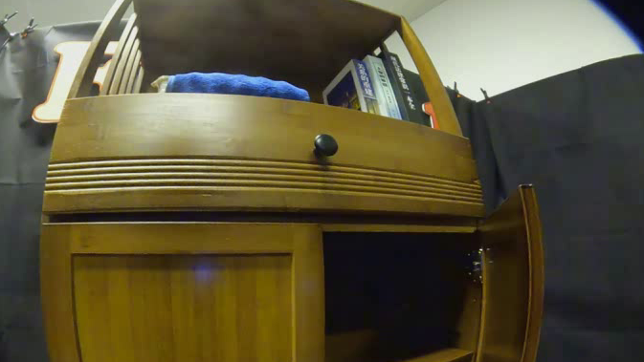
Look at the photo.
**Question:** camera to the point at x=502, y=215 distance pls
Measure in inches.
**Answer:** 14.5 in

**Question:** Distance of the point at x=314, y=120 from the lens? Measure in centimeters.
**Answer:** 35.3 cm

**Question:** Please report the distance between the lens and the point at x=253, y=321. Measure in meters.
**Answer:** 0.247 m

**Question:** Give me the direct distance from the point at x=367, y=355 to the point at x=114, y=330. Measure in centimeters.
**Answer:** 35.2 cm

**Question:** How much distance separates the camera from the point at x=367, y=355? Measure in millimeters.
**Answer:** 379 mm

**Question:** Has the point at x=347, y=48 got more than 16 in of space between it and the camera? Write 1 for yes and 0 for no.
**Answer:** 1

